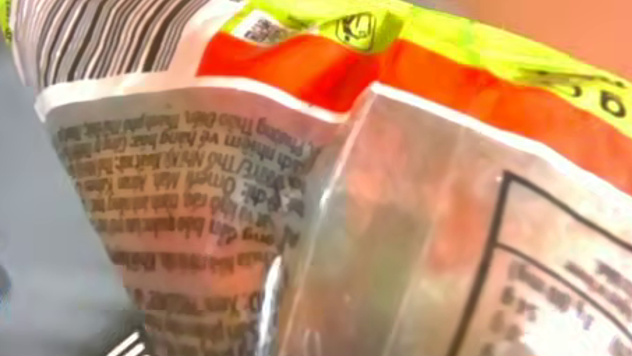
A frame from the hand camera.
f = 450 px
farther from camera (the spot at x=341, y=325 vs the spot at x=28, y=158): The spot at x=28, y=158.
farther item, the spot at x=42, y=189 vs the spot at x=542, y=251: The spot at x=42, y=189.
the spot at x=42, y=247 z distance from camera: 0.34 meters.
